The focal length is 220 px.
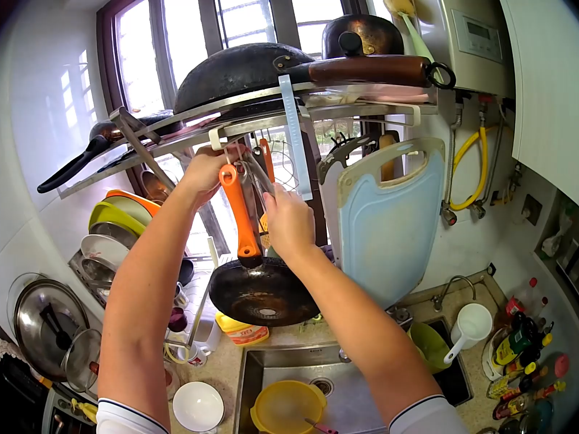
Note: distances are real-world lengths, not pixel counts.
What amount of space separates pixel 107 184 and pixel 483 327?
5.024 feet

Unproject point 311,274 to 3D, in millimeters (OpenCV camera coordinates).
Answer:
(31, 85, 316)

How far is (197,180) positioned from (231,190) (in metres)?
0.057

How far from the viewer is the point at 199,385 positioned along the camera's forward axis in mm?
542

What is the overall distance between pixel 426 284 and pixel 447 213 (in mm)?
350

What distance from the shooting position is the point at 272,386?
0.682 m

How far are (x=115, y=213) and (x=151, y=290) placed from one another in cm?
32.8

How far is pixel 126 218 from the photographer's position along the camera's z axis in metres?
0.420

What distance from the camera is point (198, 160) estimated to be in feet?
1.091

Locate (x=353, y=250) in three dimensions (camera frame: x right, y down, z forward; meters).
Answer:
(0.093, 0.049, 0.315)

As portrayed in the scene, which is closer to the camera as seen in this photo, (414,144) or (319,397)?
(414,144)

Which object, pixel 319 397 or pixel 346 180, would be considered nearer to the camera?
pixel 346 180

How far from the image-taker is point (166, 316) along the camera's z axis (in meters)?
0.237

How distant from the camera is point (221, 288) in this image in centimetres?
42.7

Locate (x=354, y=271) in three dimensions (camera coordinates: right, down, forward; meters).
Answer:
(0.104, 0.088, 0.339)

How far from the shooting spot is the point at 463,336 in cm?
47.4

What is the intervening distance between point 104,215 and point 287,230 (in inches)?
18.31

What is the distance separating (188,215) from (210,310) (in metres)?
0.736

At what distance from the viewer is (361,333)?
25.2cm

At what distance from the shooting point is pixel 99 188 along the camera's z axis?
0.684 meters
